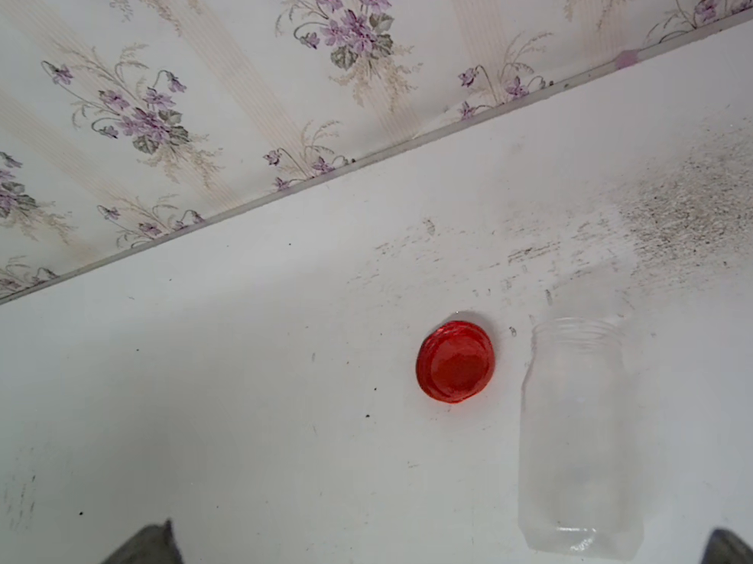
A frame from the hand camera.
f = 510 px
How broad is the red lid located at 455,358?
0.06 m
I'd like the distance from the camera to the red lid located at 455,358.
0.43 m
